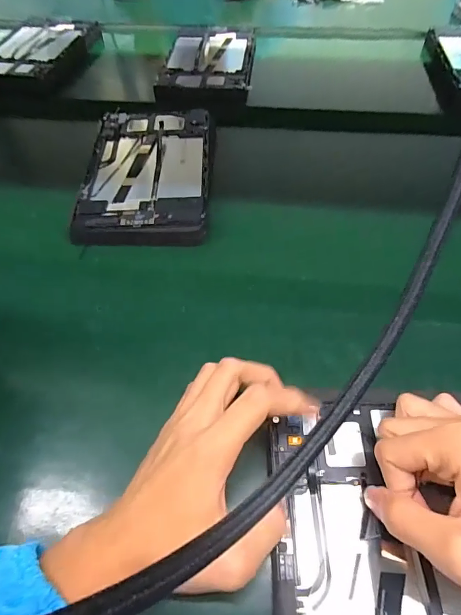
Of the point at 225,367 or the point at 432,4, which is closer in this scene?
the point at 225,367

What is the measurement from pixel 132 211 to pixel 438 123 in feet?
1.734

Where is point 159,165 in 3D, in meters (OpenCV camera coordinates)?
(-0.090, -0.181, 0.508)

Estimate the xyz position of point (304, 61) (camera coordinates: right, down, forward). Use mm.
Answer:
(148, -495, 801)

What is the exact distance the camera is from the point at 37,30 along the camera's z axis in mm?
748

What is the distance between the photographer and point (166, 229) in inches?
17.32

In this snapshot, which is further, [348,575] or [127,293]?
[127,293]

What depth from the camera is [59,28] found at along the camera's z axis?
2.496 feet

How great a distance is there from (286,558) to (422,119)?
68.0 cm

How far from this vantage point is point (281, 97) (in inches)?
33.27

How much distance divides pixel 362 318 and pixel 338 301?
0.032m

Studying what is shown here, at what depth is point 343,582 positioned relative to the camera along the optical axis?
0.245 meters

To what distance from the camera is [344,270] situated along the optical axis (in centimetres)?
44.3

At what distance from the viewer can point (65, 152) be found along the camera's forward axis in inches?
24.53

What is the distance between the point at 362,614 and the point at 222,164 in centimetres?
55.8

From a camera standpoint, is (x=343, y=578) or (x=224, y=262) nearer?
(x=343, y=578)

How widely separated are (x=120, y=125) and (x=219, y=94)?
188 millimetres

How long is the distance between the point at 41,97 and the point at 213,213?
408 mm

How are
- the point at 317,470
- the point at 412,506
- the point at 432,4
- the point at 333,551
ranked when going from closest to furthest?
the point at 412,506, the point at 333,551, the point at 317,470, the point at 432,4

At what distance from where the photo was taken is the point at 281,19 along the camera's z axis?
881mm

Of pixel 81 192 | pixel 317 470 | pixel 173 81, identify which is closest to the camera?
pixel 317 470

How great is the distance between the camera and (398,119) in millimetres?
663

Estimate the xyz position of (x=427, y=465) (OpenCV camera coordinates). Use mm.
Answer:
(114, 91, 231)
